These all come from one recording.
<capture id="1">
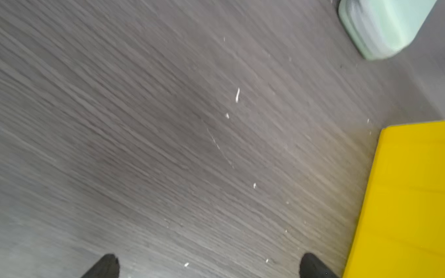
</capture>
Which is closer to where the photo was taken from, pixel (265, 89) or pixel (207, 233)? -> pixel (207, 233)
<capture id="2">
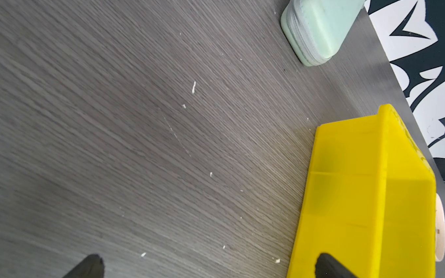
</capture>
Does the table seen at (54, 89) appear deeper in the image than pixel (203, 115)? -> no
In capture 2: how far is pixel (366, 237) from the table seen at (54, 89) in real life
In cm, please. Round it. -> 24 cm
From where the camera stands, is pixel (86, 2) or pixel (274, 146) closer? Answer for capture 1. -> pixel (86, 2)
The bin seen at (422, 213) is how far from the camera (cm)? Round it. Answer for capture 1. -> 19 cm
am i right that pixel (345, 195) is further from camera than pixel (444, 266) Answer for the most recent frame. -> no
